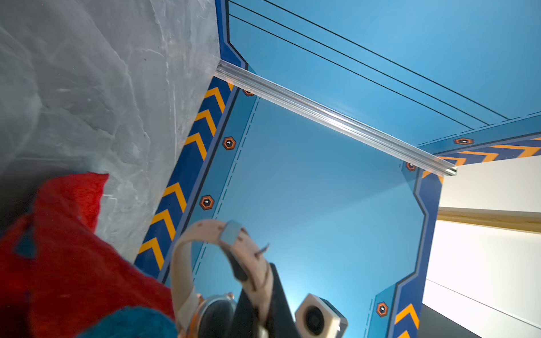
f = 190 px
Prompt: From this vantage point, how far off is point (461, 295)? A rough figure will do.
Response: Its depth is about 62 inches.

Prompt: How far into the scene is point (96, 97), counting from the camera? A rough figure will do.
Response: About 8 inches from the camera.

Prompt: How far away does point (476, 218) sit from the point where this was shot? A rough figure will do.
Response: 59 inches from the camera.

